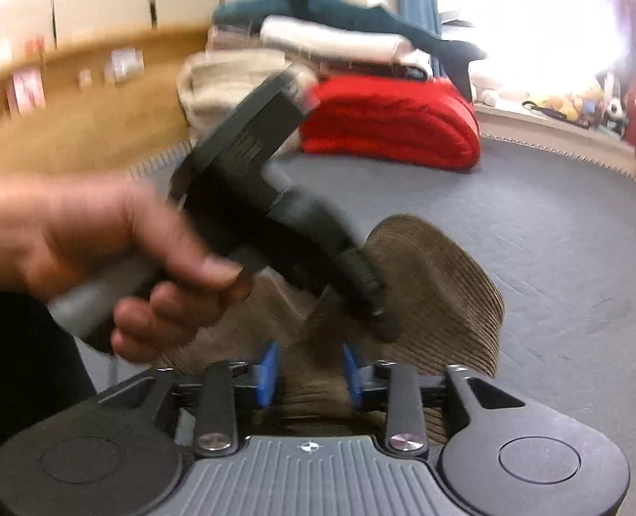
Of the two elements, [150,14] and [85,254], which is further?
[150,14]

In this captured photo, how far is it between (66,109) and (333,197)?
2.973ft

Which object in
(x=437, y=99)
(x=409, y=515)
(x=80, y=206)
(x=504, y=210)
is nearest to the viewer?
(x=409, y=515)

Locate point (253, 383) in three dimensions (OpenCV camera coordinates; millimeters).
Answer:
(-19, 36, 88)

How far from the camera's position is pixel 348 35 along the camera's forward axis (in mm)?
883

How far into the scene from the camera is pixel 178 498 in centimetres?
3.9

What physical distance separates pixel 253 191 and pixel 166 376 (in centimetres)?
8.8

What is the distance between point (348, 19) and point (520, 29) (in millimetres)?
1283

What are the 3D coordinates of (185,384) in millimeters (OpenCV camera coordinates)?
(-37, 35, 82)

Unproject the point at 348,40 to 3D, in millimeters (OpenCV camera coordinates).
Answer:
(99, -698, 876)

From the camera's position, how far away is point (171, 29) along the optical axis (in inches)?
38.09

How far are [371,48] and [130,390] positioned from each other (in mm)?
1060

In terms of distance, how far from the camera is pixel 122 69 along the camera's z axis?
85.9cm

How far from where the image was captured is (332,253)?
0.480 ft

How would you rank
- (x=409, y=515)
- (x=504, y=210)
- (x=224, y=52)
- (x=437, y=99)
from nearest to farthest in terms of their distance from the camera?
1. (x=409, y=515)
2. (x=504, y=210)
3. (x=437, y=99)
4. (x=224, y=52)

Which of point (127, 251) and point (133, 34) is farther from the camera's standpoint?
point (133, 34)

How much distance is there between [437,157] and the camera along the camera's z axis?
86.0cm

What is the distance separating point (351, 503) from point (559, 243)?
0.69 m

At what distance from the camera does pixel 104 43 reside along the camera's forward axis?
0.75 meters

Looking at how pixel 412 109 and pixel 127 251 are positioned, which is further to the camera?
pixel 412 109

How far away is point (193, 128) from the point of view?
1.16 meters

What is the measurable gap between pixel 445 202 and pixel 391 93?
1.171ft

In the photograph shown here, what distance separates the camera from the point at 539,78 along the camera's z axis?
119.5cm
